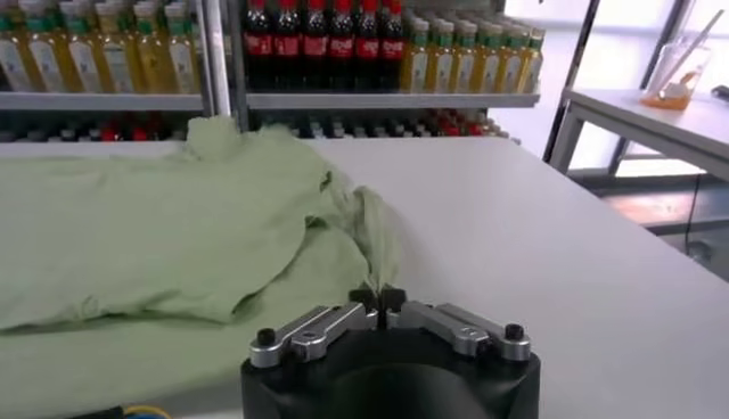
Relative to the camera, pixel <378, 35> sits at a depth of one thousand thirteen millimetres.
As for pixel <623, 351> and pixel <643, 175>, the farther away is pixel <643, 175>.
Looking at pixel <468, 27> and pixel <652, 380>, the one further back is pixel <468, 27>.
Of pixel <644, 197> and pixel <251, 165>, the lower depth value goes to pixel <251, 165>.
The estimated distance from pixel <652, 380> to pixel <251, 165> is four hundred eighteen millimetres.
